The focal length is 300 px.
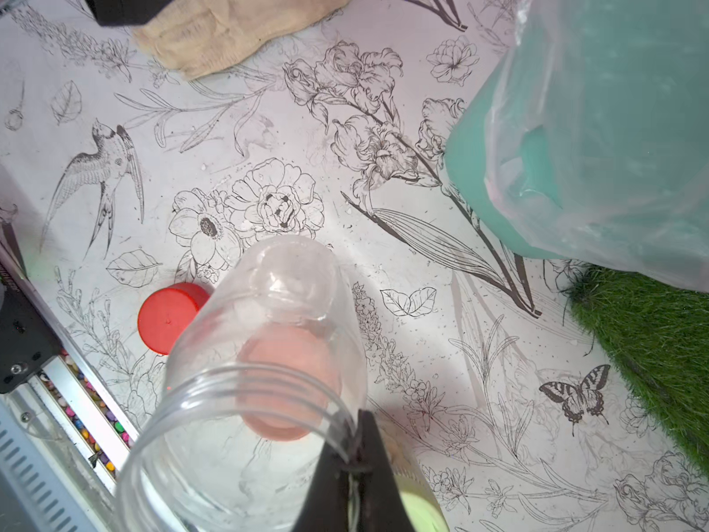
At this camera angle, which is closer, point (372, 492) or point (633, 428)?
point (372, 492)

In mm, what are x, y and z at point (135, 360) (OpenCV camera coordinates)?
(-244, 98, 332)

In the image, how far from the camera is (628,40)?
4.47 inches

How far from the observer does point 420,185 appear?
360 mm

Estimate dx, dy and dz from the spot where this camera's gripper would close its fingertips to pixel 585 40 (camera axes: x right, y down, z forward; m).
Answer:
(0.094, -0.134, 0.024)

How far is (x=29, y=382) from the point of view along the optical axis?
322mm

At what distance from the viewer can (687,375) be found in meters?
0.344

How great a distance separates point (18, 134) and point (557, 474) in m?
0.721

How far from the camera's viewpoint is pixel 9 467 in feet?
1.038

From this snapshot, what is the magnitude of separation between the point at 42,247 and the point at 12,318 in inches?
2.93

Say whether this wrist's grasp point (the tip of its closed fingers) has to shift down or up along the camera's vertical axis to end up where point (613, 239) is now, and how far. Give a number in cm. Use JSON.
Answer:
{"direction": "up", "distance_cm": 6.4}

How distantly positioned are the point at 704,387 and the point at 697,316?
0.244 ft

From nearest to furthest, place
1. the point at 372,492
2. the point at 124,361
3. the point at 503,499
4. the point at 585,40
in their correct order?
the point at 372,492 → the point at 585,40 → the point at 124,361 → the point at 503,499

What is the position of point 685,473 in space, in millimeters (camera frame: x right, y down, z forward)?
(401, 234, 370)

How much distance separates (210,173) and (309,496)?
35.2 centimetres

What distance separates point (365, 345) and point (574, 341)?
0.254 metres

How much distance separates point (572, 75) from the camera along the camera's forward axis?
0.128 m

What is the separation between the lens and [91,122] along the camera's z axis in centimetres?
33.7

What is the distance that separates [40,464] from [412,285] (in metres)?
0.442

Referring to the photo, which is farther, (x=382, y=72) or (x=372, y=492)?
(x=382, y=72)

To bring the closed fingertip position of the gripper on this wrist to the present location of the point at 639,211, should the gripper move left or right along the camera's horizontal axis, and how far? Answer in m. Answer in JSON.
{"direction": "right", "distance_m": 0.147}

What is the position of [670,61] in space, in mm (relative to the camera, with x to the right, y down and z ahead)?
(116, -70, 110)

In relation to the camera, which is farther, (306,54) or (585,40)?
(306,54)

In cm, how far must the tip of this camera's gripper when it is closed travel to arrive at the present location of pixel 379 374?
26.4

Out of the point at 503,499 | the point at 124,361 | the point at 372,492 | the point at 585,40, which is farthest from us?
the point at 503,499

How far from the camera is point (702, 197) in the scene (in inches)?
5.31

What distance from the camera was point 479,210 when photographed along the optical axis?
341 millimetres
